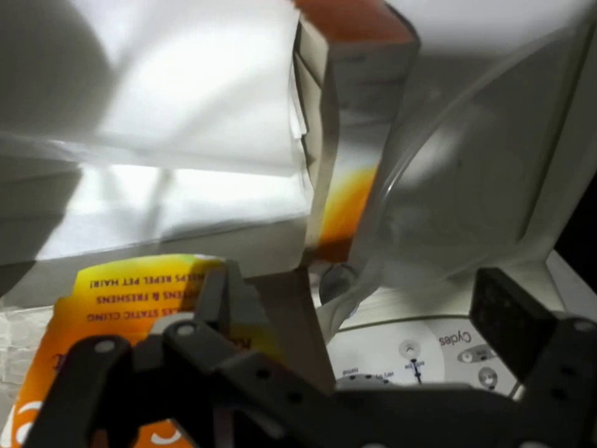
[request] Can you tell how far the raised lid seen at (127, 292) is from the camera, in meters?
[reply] Around 0.16 m
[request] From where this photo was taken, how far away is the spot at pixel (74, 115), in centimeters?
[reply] Around 22 cm
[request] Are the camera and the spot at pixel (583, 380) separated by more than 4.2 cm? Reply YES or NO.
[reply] YES
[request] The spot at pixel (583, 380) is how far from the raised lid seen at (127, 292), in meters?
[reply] Around 0.13 m
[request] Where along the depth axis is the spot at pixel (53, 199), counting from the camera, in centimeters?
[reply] Around 22 cm
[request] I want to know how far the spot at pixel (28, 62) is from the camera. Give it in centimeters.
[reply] Around 20 cm
